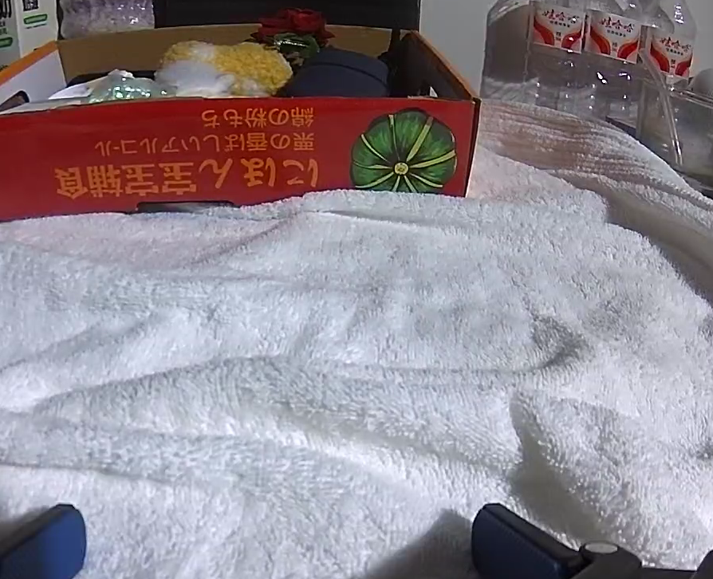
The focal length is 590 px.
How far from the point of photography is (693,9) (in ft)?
1.761

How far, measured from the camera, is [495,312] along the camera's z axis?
9.39 inches

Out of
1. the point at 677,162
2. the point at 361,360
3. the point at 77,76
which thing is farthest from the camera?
the point at 77,76

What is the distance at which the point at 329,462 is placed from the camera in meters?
0.154

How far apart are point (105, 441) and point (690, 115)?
0.401 m

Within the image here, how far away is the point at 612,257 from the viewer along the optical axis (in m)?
0.293

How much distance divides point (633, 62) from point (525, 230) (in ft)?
1.263

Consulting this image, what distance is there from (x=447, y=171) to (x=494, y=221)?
40 mm

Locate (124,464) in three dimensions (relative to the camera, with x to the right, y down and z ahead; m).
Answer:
(-0.064, 0.048, 0.151)

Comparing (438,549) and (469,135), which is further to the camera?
(469,135)

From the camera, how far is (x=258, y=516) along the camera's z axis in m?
0.144

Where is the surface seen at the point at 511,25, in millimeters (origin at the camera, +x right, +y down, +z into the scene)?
(178, -298, 603)

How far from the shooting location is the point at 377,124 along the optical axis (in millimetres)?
305

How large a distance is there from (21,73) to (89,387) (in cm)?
35.4

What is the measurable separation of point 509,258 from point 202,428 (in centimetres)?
18.2

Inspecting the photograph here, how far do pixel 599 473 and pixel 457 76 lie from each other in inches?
10.56

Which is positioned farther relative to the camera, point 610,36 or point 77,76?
point 610,36

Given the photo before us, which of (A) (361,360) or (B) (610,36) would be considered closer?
(A) (361,360)

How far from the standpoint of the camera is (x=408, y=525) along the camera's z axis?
5.68 inches

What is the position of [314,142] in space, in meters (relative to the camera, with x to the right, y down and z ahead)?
(-0.021, -0.079, 0.310)

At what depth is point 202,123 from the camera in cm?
29.7

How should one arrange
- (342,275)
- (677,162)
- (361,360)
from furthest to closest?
(677,162)
(342,275)
(361,360)

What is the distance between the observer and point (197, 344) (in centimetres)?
20.4
